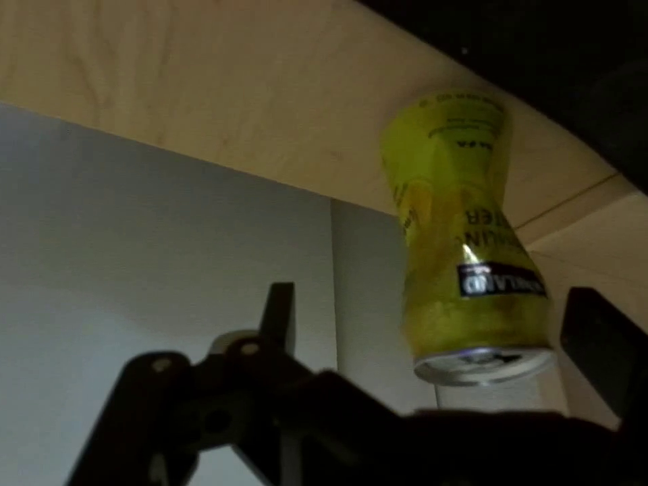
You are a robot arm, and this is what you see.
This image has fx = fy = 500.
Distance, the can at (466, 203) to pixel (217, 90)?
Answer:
4.8 inches
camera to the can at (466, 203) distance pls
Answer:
7.6 inches
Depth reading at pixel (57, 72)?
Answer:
8.4 inches
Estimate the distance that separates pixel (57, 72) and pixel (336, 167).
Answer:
5.4 inches
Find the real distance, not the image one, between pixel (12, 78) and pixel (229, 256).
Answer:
15.3 inches
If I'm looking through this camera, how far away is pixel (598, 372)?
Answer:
5.4 inches
